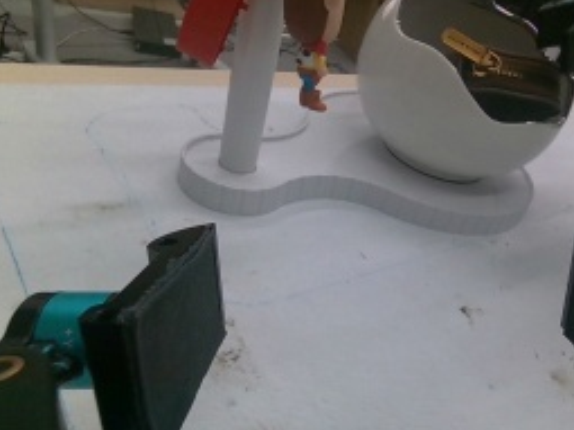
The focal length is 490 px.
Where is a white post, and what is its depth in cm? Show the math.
Location: (262, 16)
Edges: (233, 72), (273, 78)
Span in pixels = sqrt((273 - 233)**2 + (78 - 72)**2) = 40 px
Real span ~ 1.9 cm
Depth = focal length * real span / span in pixels = 490 * 1.9 / 40 = 23.3 cm
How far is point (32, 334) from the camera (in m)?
0.075
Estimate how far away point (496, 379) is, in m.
0.212
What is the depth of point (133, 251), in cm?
20.8
